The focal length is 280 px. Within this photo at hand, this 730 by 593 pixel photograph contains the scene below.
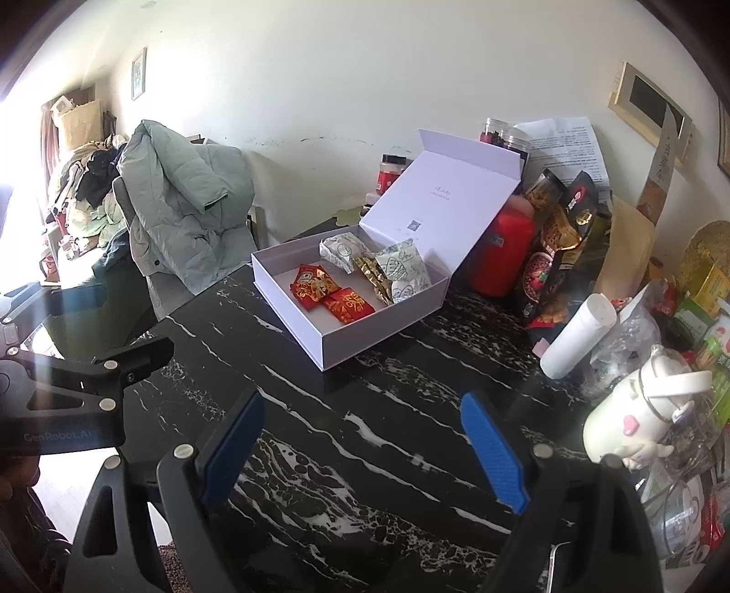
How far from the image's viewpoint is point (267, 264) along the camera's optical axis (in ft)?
1.461

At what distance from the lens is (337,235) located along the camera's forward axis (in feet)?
1.518

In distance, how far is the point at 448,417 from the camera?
29.4 cm

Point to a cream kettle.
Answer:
[639, 411]

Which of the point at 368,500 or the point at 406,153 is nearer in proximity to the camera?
the point at 368,500

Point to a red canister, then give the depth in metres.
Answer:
(502, 256), 0.423 metres

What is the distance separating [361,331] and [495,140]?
48.6cm

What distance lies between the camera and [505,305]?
18.26 inches

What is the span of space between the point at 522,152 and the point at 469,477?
1.787ft

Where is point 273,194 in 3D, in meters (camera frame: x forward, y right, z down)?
(0.920, -0.327, -0.443)

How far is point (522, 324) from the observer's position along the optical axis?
426mm

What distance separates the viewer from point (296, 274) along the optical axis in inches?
18.74

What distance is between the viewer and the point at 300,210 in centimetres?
89.9

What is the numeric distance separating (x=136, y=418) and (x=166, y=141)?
34.29 inches

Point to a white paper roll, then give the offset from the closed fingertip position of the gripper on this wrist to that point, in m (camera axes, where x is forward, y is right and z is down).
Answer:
[580, 338], offset (0.149, 0.276, -0.008)

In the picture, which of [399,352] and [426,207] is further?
[426,207]

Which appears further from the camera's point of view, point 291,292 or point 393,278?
point 291,292

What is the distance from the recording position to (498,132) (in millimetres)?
443

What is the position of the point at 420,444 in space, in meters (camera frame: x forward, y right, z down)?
(0.267, 0.060, 0.134)

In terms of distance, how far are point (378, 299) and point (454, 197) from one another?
22.5cm
